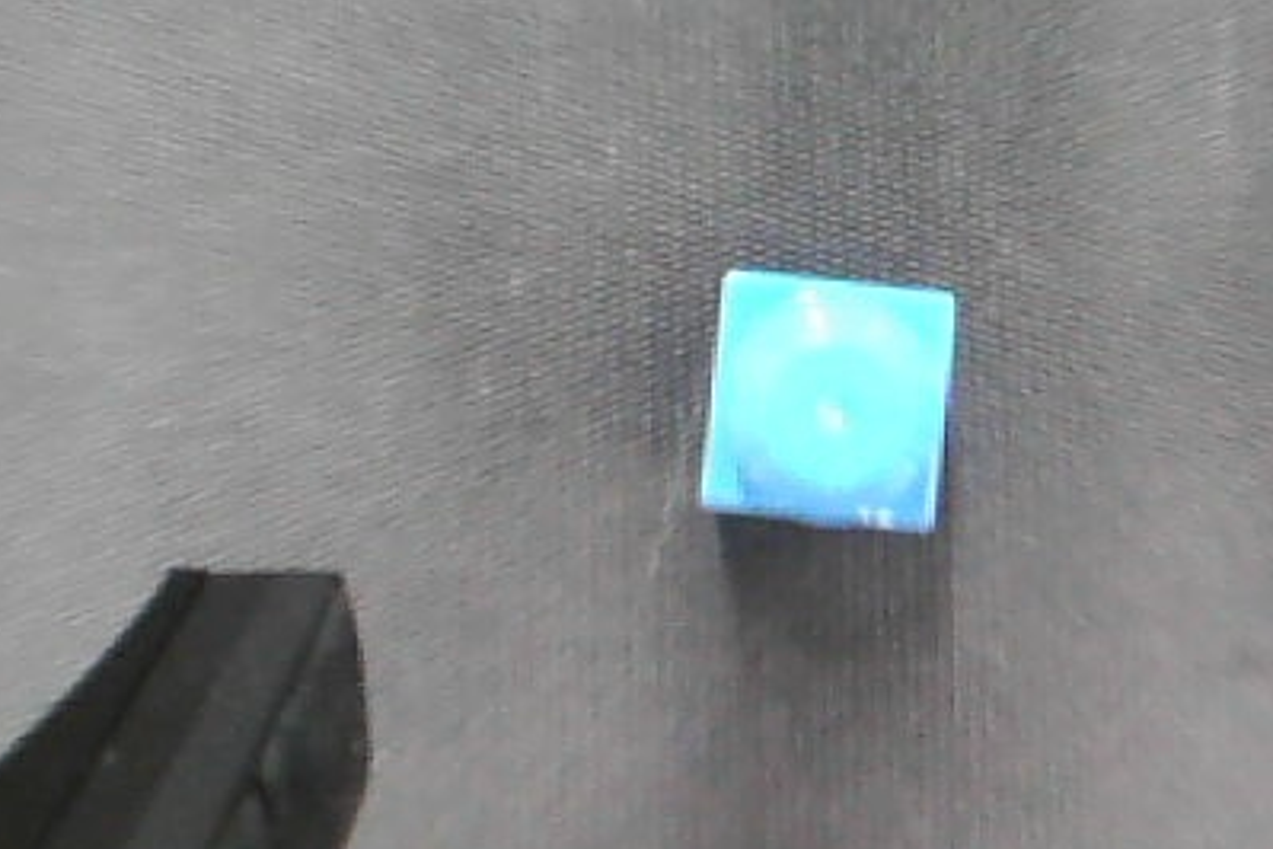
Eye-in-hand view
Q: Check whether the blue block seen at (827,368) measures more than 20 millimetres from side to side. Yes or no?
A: Yes
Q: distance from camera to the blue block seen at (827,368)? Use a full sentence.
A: Seen from the camera, the blue block seen at (827,368) lies at a depth of 0.22 metres.
